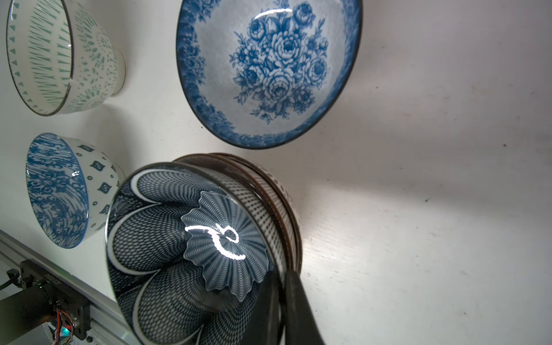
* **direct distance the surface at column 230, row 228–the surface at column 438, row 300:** 16.2 cm
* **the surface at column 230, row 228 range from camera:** 14.5 cm
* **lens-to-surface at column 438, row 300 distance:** 14.2 cm
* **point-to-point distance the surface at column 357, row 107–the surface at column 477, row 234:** 11.3 cm
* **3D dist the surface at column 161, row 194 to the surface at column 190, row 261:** 5.8 cm
